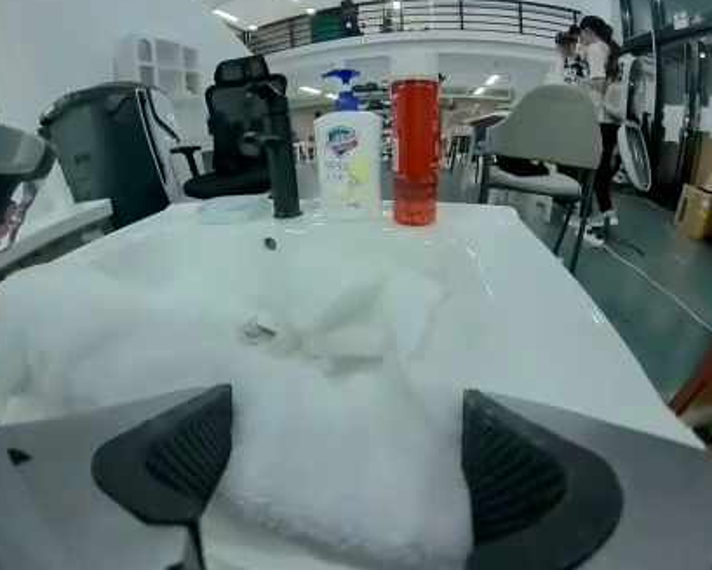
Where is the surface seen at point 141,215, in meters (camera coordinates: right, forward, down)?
(-1.154, 1.135, -0.359)

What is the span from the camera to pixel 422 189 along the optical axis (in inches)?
12.07

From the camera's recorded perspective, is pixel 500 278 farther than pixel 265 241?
No

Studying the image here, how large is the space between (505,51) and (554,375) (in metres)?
6.706

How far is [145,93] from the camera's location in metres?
0.966

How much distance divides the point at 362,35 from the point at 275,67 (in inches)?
86.66

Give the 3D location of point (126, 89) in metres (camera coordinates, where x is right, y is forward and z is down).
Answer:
(-1.166, 0.844, -0.970)

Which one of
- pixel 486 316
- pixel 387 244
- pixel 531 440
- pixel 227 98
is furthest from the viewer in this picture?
pixel 227 98

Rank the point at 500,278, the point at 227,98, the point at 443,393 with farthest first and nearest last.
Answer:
the point at 227,98 > the point at 500,278 > the point at 443,393

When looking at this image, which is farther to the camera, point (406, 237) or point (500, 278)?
point (406, 237)

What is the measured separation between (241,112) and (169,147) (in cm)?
48.3

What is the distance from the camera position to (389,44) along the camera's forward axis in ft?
13.904

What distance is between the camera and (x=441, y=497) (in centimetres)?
7.9

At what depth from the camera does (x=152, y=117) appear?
105.7 cm

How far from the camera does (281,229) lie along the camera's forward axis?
1.186 feet

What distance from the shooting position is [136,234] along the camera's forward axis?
0.385 meters

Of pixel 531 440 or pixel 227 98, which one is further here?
pixel 227 98

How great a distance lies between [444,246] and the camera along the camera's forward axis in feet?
0.926

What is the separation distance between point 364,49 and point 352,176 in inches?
250.37

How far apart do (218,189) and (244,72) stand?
0.832m

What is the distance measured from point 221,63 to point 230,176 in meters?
0.785

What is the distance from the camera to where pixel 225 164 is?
1421mm

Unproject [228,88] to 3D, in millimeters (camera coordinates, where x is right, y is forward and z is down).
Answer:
(-784, 1261, -1208)
